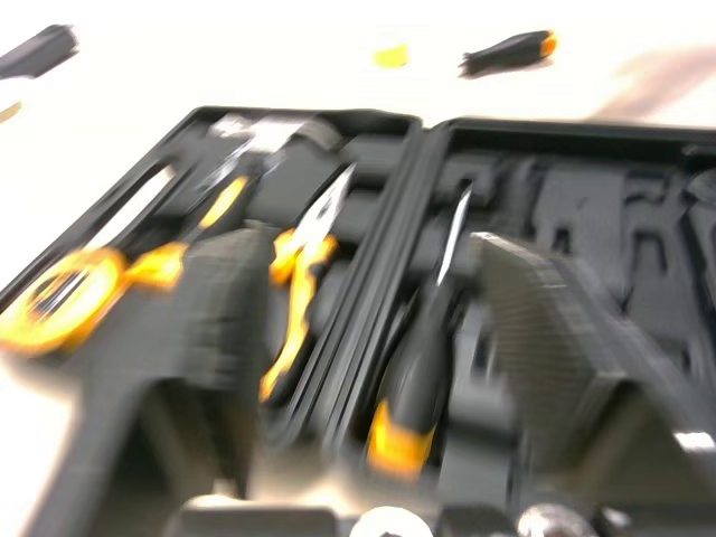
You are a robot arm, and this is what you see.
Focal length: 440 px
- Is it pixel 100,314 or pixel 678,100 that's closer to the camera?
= pixel 100,314
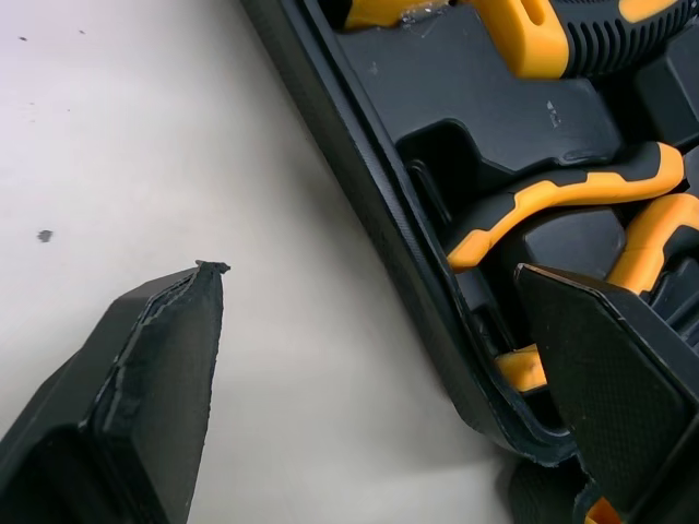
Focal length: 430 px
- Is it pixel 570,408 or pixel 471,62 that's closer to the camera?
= pixel 570,408
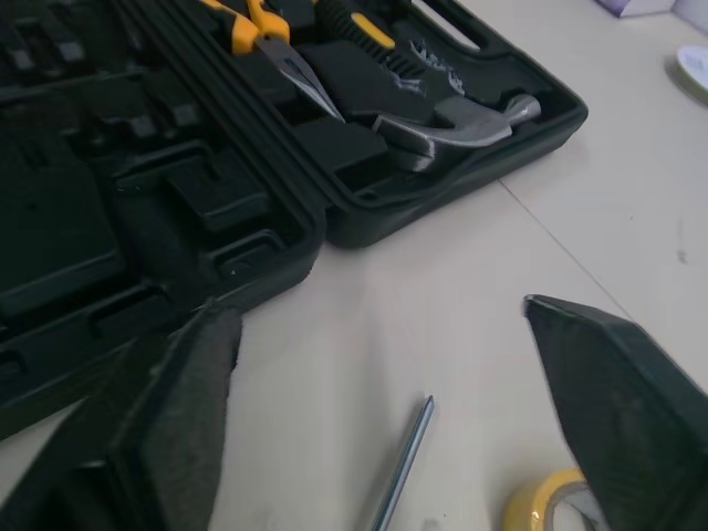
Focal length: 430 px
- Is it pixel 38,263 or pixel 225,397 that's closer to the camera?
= pixel 225,397
